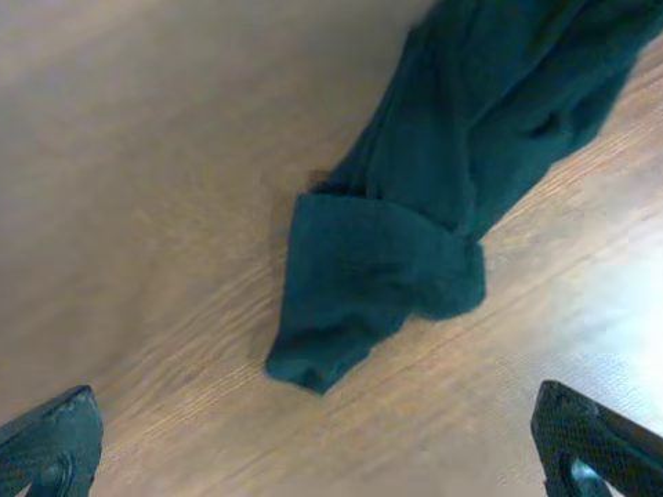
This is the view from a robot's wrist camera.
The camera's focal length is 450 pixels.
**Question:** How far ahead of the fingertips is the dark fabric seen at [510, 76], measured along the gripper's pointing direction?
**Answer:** I'd say 246 mm.

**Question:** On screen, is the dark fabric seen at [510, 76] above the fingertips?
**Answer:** Yes.

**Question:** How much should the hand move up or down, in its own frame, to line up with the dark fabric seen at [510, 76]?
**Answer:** The gripper should go 45 mm up.

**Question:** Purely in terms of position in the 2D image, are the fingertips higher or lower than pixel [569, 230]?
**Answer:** In the 2D image, the fingertips appear lower than pixel [569, 230].

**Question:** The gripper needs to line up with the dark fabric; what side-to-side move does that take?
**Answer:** Probably 126 mm to the right.

